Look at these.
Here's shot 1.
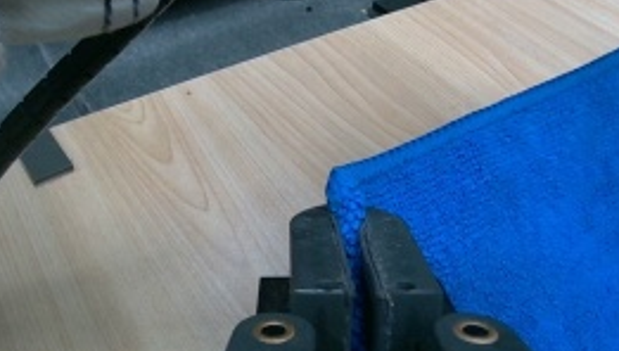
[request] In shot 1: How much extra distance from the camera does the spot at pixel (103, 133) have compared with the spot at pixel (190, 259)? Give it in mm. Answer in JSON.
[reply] {"result_mm": 54}
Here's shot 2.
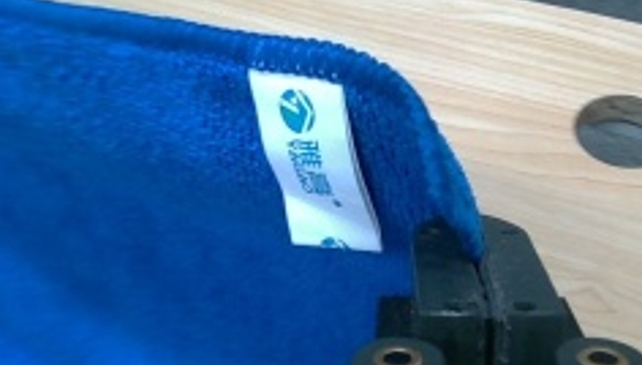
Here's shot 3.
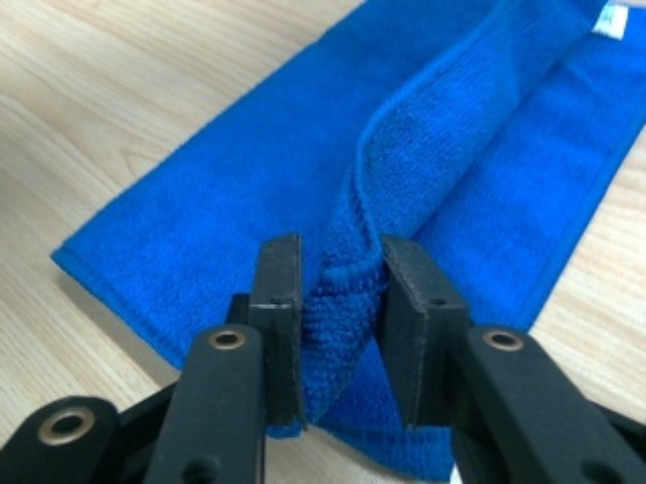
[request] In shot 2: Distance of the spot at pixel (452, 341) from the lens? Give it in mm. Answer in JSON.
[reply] {"result_mm": 75}
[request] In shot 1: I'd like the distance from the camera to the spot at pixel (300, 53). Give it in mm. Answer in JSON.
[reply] {"result_mm": 352}
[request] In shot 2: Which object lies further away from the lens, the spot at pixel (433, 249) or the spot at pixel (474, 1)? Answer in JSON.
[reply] {"result": "spot at pixel (474, 1)"}
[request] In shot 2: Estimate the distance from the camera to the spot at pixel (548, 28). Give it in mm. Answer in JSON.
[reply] {"result_mm": 333}
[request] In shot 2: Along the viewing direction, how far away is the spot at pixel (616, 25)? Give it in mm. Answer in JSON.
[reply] {"result_mm": 323}
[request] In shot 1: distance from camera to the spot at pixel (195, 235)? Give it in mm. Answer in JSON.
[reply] {"result_mm": 242}
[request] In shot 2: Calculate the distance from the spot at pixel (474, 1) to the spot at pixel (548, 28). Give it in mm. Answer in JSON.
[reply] {"result_mm": 51}
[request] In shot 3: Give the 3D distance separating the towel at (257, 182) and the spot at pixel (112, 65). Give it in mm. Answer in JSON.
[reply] {"result_mm": 124}
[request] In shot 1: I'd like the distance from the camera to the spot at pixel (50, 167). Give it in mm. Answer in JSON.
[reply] {"result_mm": 266}
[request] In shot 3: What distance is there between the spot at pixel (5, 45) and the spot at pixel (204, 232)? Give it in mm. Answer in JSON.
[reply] {"result_mm": 189}
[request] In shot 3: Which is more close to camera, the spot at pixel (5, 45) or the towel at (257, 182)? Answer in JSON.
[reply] {"result": "towel at (257, 182)"}
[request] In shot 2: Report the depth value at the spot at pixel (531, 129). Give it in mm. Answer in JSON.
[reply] {"result_mm": 287}
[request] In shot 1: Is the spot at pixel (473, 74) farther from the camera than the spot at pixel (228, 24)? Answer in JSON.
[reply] {"result": false}
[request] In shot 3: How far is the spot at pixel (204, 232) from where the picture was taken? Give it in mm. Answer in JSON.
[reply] {"result_mm": 159}
